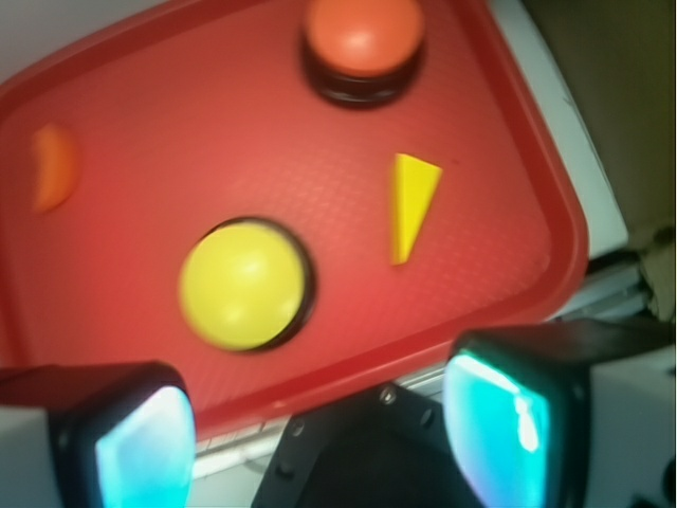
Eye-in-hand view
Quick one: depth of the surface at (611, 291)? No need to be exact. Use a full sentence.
The camera sees the surface at (611, 291) at a depth of 23 cm.
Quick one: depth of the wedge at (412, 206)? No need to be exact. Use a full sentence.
The camera sees the wedge at (412, 206) at a depth of 23 cm.
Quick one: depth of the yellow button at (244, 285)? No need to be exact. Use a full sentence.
The camera sees the yellow button at (244, 285) at a depth of 21 cm.
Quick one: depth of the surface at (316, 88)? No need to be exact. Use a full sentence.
The camera sees the surface at (316, 88) at a depth of 25 cm.
